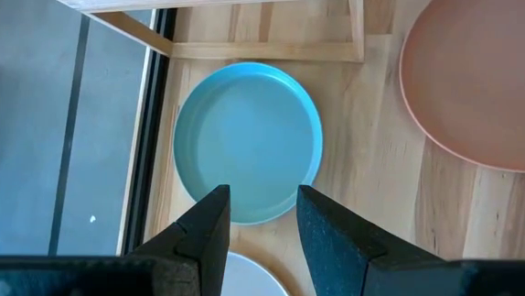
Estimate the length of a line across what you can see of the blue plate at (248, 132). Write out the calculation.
True size: about 18.4 cm
Edges: (183, 104), (313, 178)
Size in pixels = sqrt((313 - 183)^2 + (178 - 104)^2) = 150 px
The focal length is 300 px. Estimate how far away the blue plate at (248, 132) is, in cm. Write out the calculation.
Depth = focal length * true size / size in pixels = 300 * 18.4 / 150 = 36.8 cm
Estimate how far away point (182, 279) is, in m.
0.04
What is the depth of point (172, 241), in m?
0.06
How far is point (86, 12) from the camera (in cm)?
27.3
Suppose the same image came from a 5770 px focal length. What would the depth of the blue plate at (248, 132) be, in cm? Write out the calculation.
Depth = focal length * true size / size in pixels = 5770 * 18.4 / 150 = 707.8 cm
